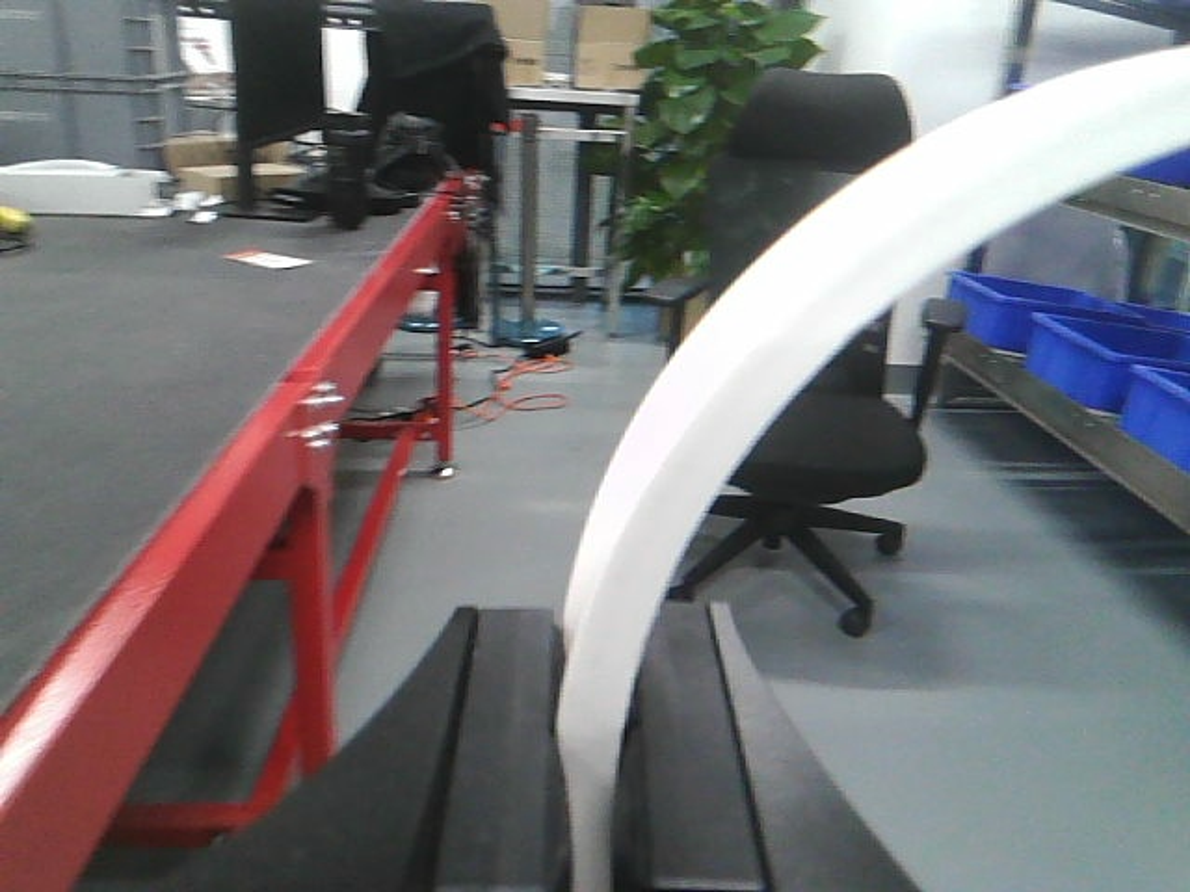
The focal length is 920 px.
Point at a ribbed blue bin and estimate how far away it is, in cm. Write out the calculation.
Location: (1155, 417)
Edges: (1155, 368), (1155, 450)
Size in the image = 450 − 368 = 82 px
Real size ≈ 17.6 cm
Depth = focal length × real size / size in the image = 920 × 17.6 / 82 = 197.5 cm
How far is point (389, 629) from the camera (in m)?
1.896
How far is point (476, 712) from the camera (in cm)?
8.7
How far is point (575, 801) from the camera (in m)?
0.085
